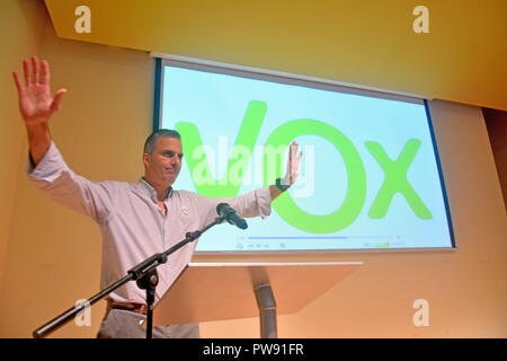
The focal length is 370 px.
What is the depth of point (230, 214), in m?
1.378
